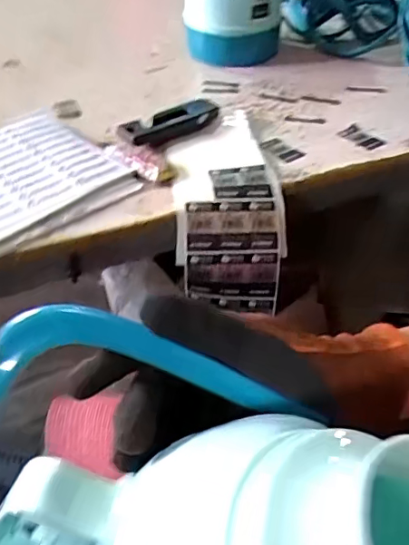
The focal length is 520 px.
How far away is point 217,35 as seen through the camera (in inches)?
32.34

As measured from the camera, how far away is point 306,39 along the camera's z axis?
91.1 cm

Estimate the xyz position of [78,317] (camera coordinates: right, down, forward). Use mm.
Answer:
(-62, 22, 257)

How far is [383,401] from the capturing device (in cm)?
28.2

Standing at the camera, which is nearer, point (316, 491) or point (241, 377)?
point (316, 491)

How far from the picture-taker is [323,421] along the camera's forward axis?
270 millimetres

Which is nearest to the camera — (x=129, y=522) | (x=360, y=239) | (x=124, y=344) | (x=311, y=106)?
(x=129, y=522)

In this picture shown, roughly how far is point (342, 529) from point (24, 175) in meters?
0.519

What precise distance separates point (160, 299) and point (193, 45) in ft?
2.325

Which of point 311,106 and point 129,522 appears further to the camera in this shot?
point 311,106

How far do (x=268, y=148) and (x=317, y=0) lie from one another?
0.406 meters

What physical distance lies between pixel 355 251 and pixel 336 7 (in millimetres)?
714

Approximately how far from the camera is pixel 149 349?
263 mm

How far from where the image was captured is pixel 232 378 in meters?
0.266

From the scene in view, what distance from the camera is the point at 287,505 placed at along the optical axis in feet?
0.570

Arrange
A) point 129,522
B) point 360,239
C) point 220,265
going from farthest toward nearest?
1. point 360,239
2. point 220,265
3. point 129,522

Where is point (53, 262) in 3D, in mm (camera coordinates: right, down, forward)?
(-153, -10, 525)

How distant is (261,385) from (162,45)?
2.522 feet

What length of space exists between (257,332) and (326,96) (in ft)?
1.956

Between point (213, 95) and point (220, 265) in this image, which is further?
point (213, 95)

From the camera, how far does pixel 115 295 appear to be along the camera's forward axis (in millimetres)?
757

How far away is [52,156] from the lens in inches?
24.31

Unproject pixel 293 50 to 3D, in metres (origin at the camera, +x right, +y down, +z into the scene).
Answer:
(0.151, -0.378, 0.894)
